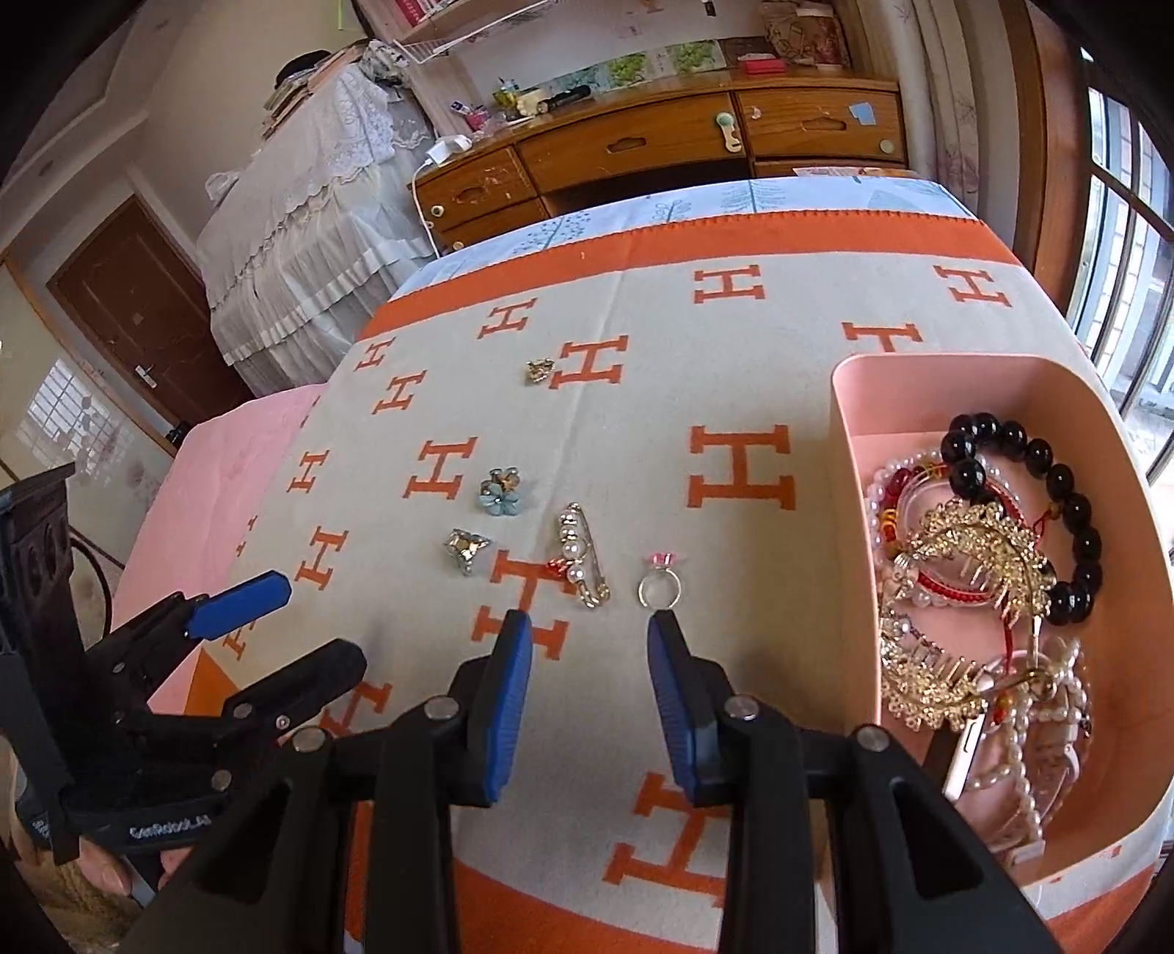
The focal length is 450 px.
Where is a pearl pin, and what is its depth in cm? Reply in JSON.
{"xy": [577, 551], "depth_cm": 19.3}
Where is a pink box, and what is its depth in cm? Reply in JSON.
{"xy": [851, 456], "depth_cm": 11.7}
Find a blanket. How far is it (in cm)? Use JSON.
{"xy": [734, 352], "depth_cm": 22.4}
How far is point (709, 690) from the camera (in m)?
0.09
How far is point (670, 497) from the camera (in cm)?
19.2
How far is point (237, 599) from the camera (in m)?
0.16
